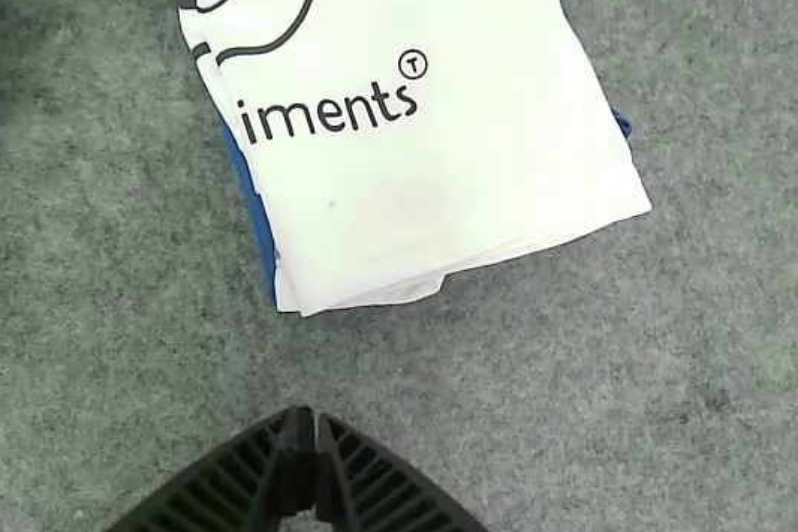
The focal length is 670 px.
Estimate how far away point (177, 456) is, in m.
0.265
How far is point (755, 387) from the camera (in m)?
0.324
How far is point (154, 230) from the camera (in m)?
0.272
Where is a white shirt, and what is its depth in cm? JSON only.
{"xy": [419, 122], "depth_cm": 26.8}
